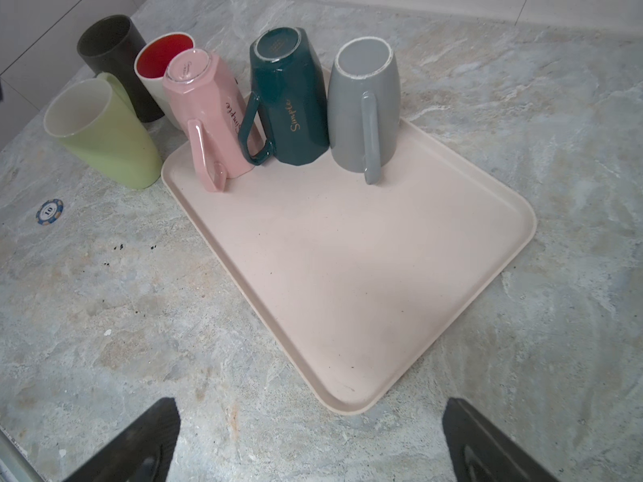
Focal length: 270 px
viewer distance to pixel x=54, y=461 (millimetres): 242
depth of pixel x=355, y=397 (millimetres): 236
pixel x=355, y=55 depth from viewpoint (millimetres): 263
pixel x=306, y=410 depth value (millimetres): 237
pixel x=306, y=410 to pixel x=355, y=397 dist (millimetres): 47
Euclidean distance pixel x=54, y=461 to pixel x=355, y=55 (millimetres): 472
